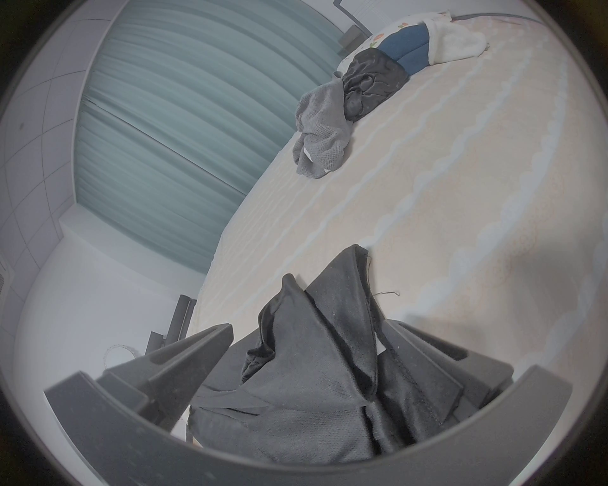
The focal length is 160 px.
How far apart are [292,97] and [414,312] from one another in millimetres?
1533

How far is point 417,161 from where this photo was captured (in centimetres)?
14.1

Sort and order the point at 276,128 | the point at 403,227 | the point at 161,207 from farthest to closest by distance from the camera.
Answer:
the point at 161,207
the point at 276,128
the point at 403,227

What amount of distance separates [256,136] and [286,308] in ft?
4.862

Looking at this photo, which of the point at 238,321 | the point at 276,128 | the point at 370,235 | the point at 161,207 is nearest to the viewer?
the point at 370,235

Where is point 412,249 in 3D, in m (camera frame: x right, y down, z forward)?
(0.087, 0.005, 0.116)

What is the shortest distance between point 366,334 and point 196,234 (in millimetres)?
2231

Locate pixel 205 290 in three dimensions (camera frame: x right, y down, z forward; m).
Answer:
(-0.573, 0.279, 0.855)

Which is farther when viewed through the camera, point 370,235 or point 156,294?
point 156,294

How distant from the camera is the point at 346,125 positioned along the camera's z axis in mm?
297

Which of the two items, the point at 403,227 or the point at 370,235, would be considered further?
the point at 370,235

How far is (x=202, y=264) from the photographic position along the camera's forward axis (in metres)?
2.212

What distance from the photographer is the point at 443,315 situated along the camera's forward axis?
0.079 m

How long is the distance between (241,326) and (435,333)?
31.0 centimetres

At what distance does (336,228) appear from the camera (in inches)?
7.98

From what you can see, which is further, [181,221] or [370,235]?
[181,221]

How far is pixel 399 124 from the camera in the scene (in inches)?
7.35

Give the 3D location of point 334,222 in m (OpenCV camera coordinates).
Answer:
(0.041, -0.027, 0.210)

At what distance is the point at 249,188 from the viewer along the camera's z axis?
154.7 cm

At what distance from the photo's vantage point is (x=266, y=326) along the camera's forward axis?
0.197 metres

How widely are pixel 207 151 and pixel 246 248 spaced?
4.376 feet

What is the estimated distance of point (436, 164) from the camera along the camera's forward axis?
0.397 ft

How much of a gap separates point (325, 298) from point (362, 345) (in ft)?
0.187
